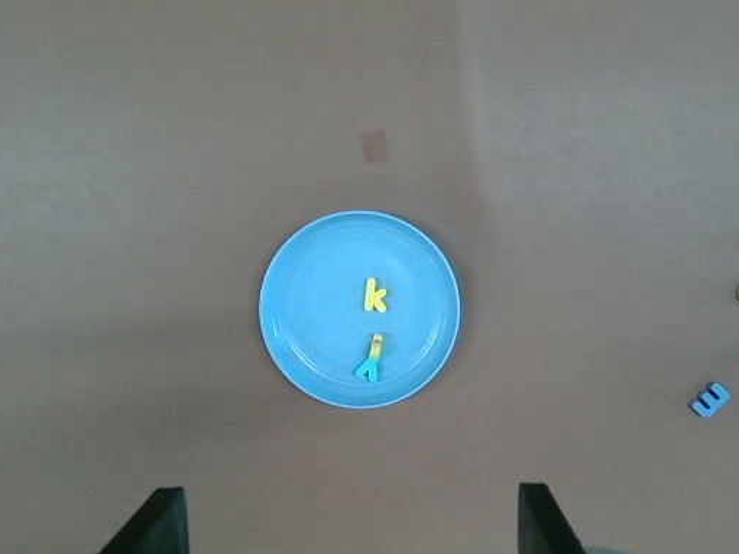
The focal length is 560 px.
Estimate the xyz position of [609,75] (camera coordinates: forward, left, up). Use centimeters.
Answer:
(55.0, -24.0, 20.1)

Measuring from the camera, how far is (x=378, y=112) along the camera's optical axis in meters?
0.560

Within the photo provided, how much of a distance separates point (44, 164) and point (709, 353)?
712 millimetres

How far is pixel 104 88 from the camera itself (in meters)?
0.565

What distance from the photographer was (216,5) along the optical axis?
0.554m

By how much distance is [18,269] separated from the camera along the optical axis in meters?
0.584

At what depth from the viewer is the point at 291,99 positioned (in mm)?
561

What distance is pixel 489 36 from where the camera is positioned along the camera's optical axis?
1.805 feet

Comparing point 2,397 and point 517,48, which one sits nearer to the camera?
point 517,48

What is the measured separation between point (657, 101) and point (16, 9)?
0.639 meters

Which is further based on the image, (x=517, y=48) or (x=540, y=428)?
(x=540, y=428)

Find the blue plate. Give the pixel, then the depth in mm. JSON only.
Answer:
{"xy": [307, 308], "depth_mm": 574}

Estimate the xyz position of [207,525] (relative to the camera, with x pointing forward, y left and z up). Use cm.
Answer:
(60.5, 17.4, -26.8)

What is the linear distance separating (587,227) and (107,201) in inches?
19.23

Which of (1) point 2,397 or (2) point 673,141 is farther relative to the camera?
(1) point 2,397

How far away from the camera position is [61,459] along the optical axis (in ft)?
1.975

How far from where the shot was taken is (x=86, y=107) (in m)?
0.567

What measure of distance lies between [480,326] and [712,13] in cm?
38.6
